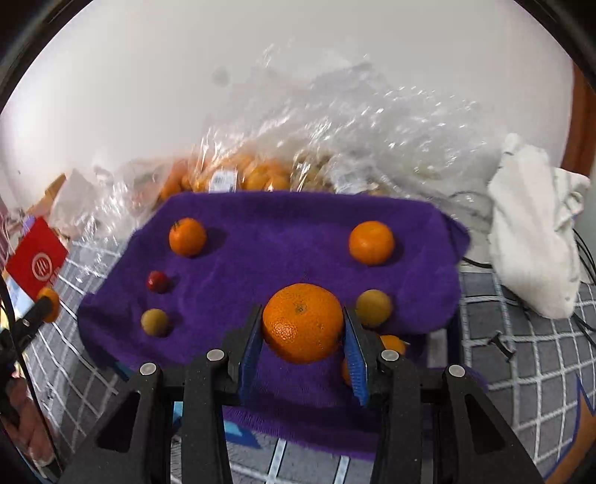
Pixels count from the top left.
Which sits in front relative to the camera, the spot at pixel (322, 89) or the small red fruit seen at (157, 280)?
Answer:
the small red fruit seen at (157, 280)
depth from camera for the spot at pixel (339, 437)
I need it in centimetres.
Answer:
8.8 cm
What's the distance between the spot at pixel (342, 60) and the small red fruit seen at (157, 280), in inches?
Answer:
14.3 in
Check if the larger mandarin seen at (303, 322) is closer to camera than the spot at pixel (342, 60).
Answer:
yes
